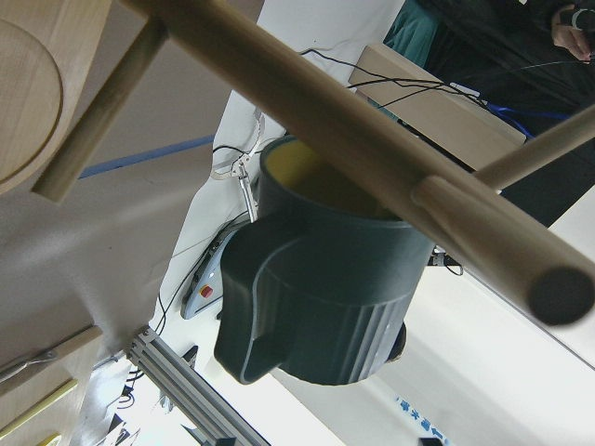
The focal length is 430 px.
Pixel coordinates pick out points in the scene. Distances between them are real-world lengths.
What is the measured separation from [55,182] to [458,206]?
0.417 feet

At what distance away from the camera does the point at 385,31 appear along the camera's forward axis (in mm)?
993

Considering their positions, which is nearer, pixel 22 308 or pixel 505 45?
pixel 22 308

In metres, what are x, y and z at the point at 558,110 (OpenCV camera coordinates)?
(0.704, -0.312, 1.165)

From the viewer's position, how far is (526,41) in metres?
1.12

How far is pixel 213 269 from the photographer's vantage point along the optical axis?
1.02m

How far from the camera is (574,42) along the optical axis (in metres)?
0.93

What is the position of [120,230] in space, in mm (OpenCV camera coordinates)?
(-189, 6, 459)

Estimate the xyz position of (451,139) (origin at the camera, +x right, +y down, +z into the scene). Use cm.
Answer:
(33.5, -18.7, 94.5)

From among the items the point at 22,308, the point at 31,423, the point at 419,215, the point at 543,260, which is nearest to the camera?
the point at 543,260

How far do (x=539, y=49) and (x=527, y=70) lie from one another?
0.06m

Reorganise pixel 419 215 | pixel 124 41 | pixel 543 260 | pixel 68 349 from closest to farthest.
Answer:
1. pixel 543 260
2. pixel 419 215
3. pixel 124 41
4. pixel 68 349

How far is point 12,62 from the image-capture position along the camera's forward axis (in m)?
0.24

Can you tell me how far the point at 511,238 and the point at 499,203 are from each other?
0.03 metres

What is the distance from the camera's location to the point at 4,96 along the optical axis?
251mm

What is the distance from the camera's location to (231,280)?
15.7cm

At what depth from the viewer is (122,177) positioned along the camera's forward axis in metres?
0.40

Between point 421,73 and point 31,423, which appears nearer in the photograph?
point 31,423

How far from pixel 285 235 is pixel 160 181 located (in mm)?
329

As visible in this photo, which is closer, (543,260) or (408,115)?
(543,260)

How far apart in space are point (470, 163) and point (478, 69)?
0.41 meters

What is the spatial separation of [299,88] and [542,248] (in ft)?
0.30

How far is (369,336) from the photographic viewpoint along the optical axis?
0.656 ft
